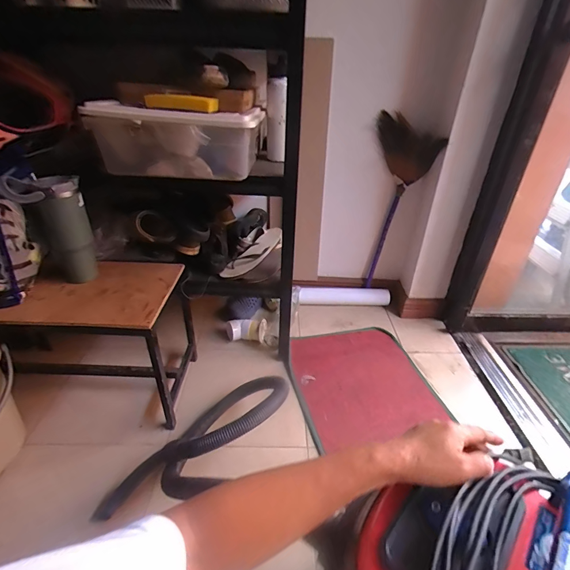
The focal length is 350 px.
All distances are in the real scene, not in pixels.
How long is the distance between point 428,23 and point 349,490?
1357mm

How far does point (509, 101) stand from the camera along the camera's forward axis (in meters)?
1.107

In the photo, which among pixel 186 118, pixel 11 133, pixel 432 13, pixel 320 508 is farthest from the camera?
pixel 432 13

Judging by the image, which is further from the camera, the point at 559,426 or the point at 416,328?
the point at 416,328

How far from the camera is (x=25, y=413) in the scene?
1.093m

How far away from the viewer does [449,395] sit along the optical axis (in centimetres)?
118.2

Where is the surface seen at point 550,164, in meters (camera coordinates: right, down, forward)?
(0.889, -0.402, 1.156)

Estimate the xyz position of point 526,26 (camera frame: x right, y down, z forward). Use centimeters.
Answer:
(71.0, -75.9, 101.5)

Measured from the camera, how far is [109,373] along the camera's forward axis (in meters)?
1.130

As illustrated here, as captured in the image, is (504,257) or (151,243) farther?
(504,257)

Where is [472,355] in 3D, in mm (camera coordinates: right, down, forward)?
(721, 270, 1325)

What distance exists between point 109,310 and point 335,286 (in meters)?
1.019

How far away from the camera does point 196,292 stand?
1107 mm

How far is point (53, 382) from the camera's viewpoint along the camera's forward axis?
3.669 feet

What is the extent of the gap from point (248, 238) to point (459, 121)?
2.678 ft

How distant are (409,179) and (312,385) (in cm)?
88.3

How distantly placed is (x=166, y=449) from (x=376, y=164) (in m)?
1.251

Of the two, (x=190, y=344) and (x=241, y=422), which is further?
(x=190, y=344)

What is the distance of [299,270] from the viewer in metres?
1.547

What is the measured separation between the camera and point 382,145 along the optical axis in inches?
52.99

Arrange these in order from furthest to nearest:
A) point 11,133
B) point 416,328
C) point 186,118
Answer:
1. point 416,328
2. point 11,133
3. point 186,118

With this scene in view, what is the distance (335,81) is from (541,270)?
3.935 feet

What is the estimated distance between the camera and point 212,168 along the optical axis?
863mm
